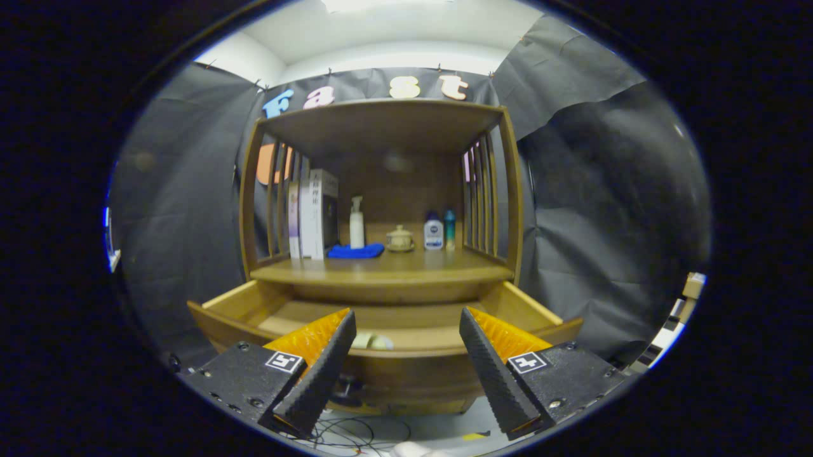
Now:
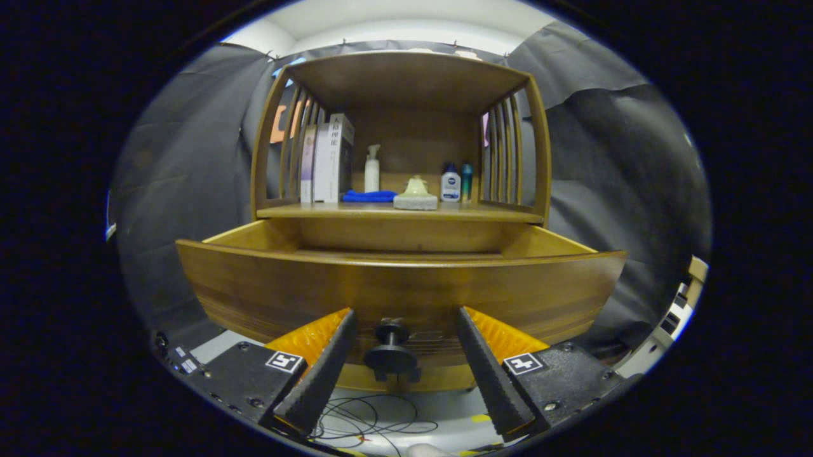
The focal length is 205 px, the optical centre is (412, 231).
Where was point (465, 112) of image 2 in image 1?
[447, 152]
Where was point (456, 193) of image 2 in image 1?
[439, 241]
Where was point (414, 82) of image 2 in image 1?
[387, 130]
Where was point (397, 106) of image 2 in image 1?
[377, 153]
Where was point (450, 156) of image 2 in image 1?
[432, 201]
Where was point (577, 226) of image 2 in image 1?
[568, 255]
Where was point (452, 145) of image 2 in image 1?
[435, 189]
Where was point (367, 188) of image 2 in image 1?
[352, 242]
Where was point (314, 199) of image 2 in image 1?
[302, 255]
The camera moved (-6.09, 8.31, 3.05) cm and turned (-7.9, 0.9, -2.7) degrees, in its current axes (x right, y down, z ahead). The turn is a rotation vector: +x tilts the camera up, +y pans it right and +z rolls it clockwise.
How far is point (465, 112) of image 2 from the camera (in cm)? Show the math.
Same point in image 1: (447, 152)
Lens distortion: too large to triangulate
Depth ≈ 57.5 cm
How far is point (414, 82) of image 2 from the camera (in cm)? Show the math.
Same point in image 1: (387, 130)
Lens distortion: too large to triangulate
Depth ≈ 38.9 cm
